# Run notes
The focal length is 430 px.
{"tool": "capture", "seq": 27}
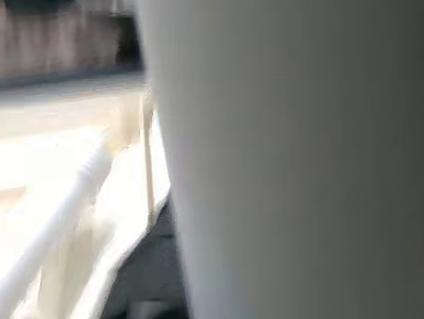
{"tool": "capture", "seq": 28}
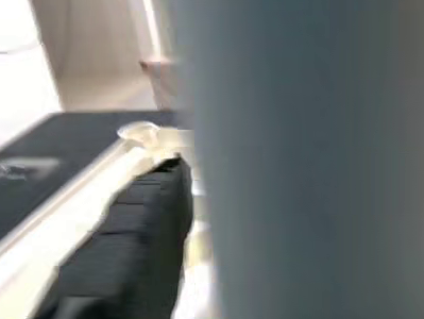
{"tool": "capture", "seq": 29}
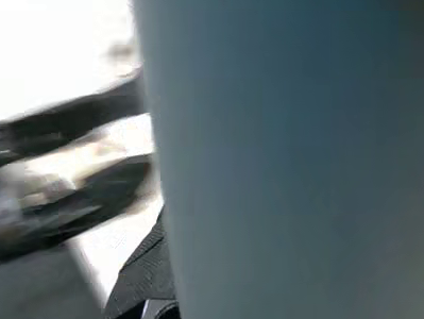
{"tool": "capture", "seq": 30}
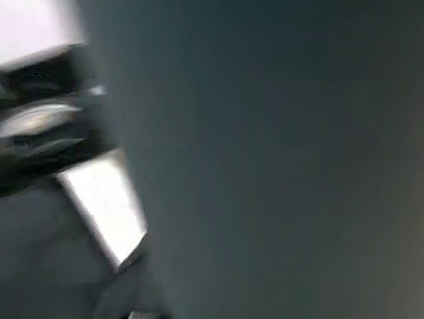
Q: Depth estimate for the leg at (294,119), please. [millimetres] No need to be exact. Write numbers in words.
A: forty-four millimetres
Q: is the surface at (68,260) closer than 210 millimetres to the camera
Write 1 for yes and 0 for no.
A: 0
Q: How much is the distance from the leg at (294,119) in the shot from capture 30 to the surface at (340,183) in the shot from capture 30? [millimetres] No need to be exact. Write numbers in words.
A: nine millimetres
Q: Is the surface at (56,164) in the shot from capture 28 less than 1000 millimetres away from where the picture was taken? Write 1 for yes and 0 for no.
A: 1
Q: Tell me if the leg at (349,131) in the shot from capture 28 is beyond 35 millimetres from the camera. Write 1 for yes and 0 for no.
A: 1
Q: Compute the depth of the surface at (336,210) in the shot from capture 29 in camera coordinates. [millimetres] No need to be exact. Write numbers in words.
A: fifty-one millimetres
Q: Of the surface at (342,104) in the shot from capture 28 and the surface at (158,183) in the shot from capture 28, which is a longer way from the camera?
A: the surface at (158,183) in the shot from capture 28
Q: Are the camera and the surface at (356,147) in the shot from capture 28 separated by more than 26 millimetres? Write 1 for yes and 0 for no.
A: 1
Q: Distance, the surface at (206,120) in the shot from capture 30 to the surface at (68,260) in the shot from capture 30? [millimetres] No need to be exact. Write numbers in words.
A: two hundred forty-three millimetres
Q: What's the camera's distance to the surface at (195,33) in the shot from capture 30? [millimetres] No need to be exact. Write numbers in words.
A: forty-four millimetres
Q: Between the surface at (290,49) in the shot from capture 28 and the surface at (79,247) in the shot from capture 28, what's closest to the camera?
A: the surface at (290,49) in the shot from capture 28
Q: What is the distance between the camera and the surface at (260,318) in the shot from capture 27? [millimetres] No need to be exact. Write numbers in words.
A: sixty-four millimetres
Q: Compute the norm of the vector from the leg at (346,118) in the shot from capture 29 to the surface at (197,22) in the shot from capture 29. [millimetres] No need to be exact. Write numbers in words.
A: twenty millimetres
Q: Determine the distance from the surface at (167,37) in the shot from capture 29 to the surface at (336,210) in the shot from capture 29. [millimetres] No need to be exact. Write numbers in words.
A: twenty-nine millimetres
